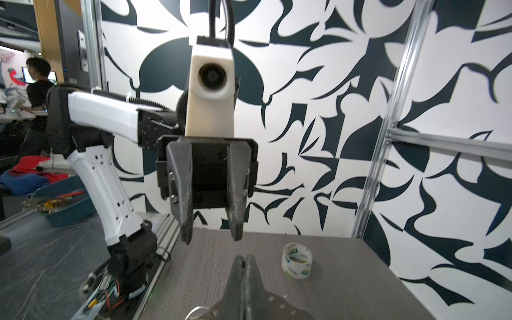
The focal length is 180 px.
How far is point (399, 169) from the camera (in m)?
0.618
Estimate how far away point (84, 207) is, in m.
0.634
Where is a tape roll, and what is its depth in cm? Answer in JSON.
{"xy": [301, 266], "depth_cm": 50.7}
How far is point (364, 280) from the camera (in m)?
0.533
